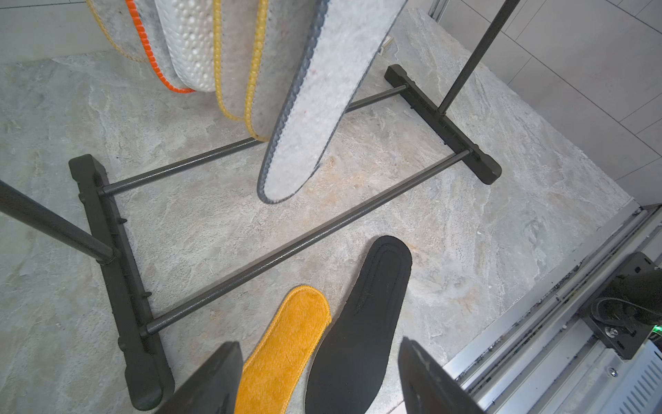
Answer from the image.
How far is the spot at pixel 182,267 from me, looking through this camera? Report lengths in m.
It's roughly 0.284 m from the lens.
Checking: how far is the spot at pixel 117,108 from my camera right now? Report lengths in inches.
It's about 14.5 in away.
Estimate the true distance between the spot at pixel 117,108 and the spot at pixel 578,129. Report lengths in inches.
approx 38.8 in
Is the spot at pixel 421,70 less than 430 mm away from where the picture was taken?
No.
